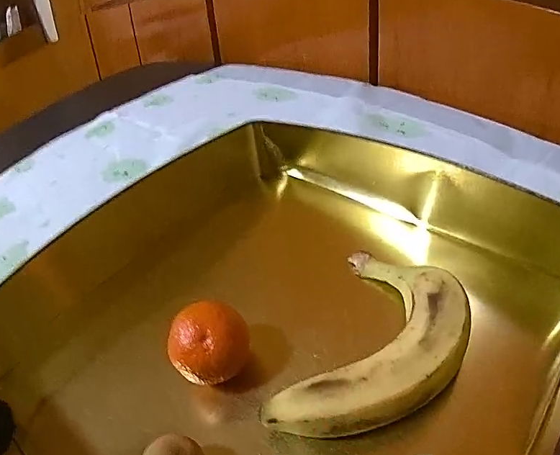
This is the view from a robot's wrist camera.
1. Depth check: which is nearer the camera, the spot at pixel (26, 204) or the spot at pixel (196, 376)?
The spot at pixel (196, 376)
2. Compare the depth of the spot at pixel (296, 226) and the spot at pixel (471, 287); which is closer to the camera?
The spot at pixel (471, 287)
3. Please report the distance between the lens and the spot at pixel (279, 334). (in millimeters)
About 231mm
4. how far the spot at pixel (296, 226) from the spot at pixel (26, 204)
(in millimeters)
About 329mm
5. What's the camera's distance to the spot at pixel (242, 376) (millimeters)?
About 212mm
